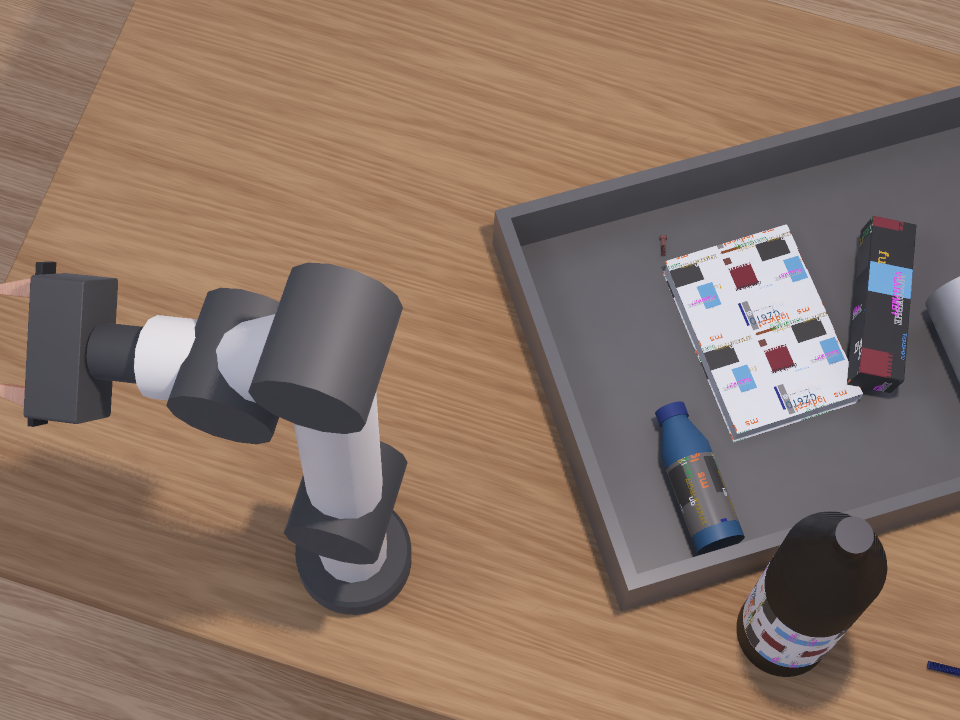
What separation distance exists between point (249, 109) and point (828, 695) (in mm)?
833

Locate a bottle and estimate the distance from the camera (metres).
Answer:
(697,482), 1.714 metres

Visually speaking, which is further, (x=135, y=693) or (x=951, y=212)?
(x=135, y=693)

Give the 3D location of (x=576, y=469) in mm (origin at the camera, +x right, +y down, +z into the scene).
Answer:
(92, 104, 1739)

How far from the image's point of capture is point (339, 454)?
1354 mm

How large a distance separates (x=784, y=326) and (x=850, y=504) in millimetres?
186

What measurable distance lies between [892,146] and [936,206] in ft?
0.26

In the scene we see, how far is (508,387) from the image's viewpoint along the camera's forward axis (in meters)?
1.80

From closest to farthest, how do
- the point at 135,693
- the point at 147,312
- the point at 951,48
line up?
1. the point at 147,312
2. the point at 135,693
3. the point at 951,48

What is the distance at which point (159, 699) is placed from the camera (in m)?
2.36

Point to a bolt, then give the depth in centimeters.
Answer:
[943,668], 169.4 centimeters

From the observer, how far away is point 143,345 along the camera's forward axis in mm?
1351

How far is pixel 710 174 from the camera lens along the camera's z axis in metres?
1.84

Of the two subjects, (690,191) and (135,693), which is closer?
(690,191)

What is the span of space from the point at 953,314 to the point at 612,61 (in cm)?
45.8

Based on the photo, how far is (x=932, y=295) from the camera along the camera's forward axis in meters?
1.77

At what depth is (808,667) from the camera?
167.3cm

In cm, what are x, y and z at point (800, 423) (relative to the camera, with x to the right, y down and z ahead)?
(31.4, 6.2, 178.9)

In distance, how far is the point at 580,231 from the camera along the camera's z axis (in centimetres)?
186.2
